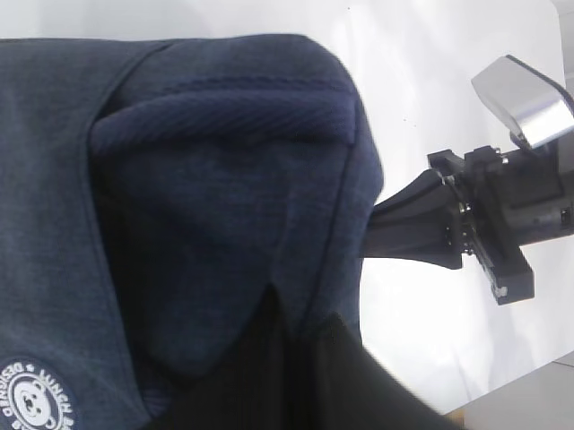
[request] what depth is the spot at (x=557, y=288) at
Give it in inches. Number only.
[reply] 28.8
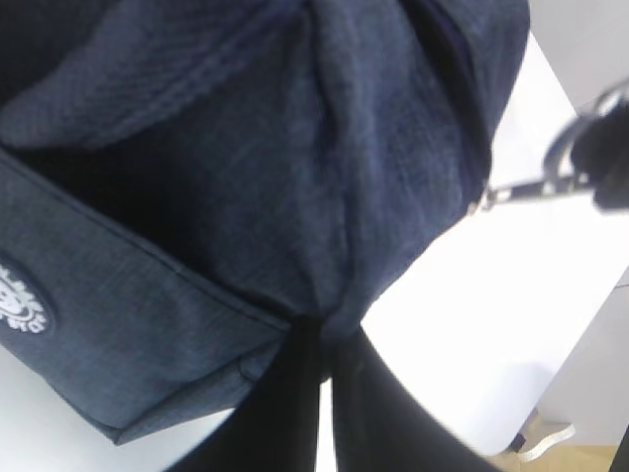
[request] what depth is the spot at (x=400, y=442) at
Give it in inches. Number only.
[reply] 2.7
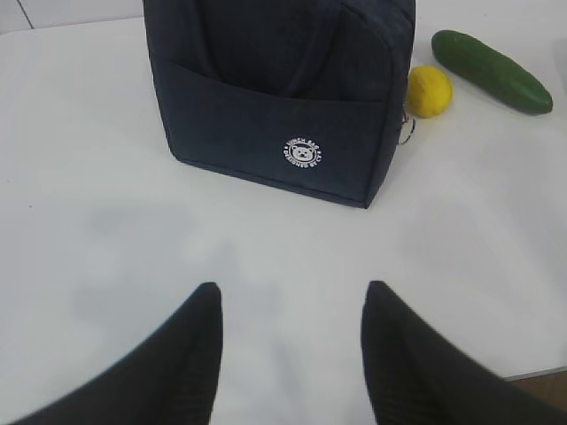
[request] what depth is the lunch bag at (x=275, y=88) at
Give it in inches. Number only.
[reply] 13.9
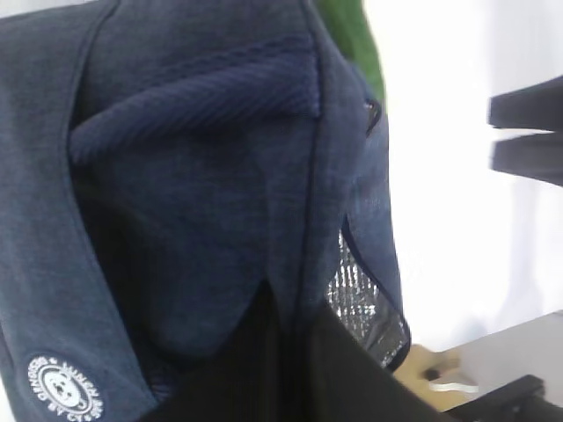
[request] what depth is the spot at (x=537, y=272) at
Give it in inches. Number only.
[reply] 23.7
